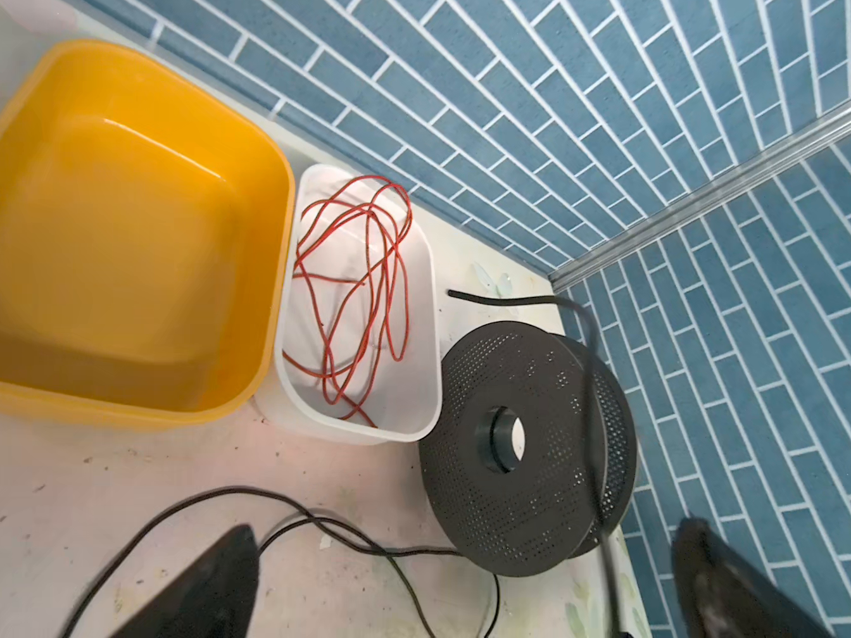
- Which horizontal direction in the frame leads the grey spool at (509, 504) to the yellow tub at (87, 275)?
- Left.
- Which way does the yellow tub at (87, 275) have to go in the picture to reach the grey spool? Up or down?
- Down.
